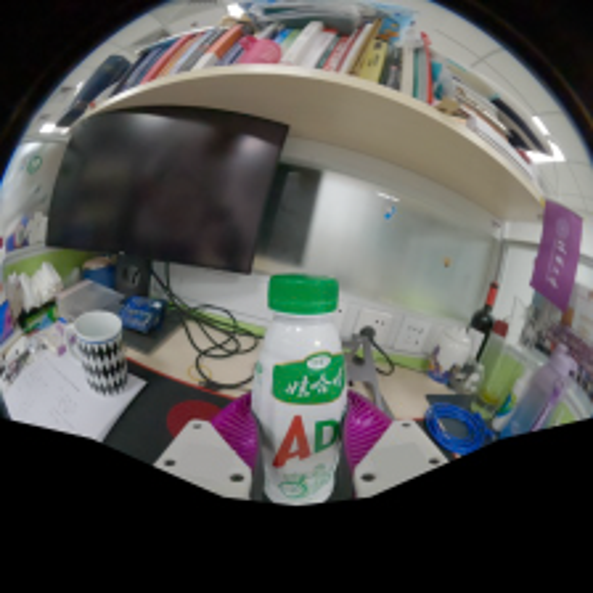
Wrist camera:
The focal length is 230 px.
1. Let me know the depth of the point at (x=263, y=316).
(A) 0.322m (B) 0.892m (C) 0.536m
C
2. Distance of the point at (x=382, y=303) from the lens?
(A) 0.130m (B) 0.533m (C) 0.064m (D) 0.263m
B
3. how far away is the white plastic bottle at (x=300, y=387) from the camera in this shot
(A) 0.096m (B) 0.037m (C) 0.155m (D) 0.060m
A
